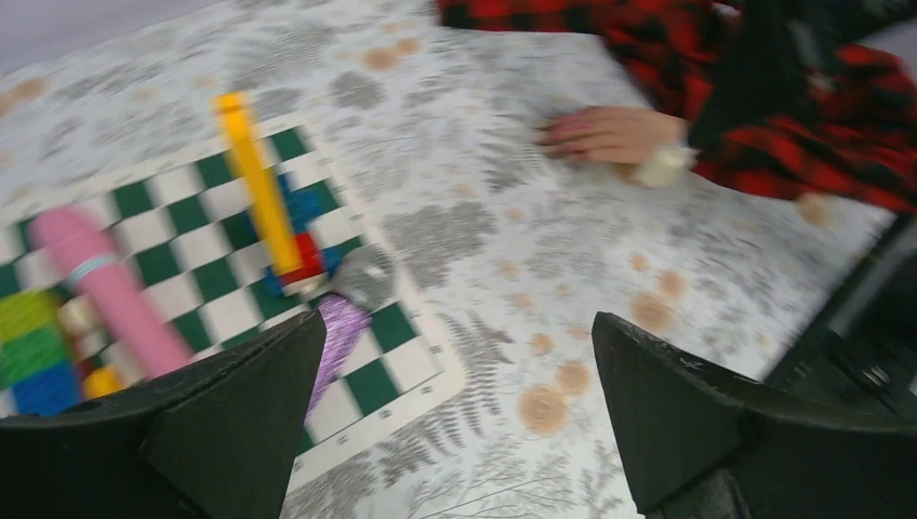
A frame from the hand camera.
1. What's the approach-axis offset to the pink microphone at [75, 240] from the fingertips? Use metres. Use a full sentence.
The approach depth from the fingertips to the pink microphone at [75, 240] is about 0.161m.
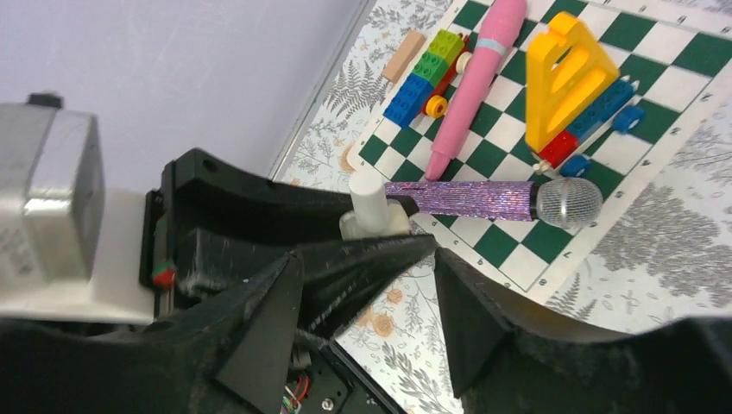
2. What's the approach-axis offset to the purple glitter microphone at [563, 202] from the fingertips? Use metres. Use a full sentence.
The approach depth from the fingertips to the purple glitter microphone at [563, 202] is about 0.141m.
